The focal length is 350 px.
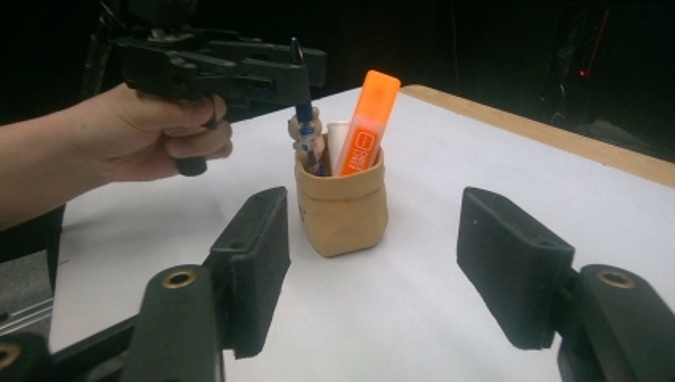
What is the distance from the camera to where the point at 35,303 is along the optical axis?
118.1cm

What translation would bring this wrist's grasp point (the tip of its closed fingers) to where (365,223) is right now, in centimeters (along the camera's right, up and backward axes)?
(1.2, -1.8, -15.2)

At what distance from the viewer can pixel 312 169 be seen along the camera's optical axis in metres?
0.269

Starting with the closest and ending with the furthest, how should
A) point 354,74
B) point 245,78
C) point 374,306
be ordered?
1. point 245,78
2. point 374,306
3. point 354,74

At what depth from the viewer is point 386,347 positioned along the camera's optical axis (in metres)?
0.213

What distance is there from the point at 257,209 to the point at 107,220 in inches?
12.80

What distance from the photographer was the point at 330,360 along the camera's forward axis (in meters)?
0.209

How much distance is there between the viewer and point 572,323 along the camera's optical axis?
2.36 inches

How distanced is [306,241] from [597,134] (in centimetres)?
210.2

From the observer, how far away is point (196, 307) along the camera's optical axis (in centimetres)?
5.9

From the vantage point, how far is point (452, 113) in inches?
20.03

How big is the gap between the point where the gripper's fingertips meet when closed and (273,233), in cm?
3.7

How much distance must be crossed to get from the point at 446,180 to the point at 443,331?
0.182 metres

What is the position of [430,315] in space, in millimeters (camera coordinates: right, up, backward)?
(62, -83, -230)

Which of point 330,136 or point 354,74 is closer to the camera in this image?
point 330,136

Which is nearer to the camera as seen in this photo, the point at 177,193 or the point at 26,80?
the point at 177,193

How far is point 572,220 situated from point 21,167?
44.4 cm

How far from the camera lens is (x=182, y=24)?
9.66 inches

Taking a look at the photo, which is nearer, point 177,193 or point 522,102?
point 177,193

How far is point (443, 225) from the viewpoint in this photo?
1.002 feet

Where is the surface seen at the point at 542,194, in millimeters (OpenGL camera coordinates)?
(197, -4, -332)

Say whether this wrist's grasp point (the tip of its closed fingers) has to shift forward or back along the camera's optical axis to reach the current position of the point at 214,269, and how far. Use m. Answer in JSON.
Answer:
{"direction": "back", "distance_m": 0.040}

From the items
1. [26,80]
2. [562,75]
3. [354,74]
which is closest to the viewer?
[26,80]

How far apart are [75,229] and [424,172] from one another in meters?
0.354

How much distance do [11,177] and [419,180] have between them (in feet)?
1.145

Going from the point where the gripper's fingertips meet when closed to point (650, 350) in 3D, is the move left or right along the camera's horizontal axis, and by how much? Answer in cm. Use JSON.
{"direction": "right", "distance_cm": 3.3}

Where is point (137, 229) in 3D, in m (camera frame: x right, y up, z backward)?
(-0.189, -0.037, -0.324)
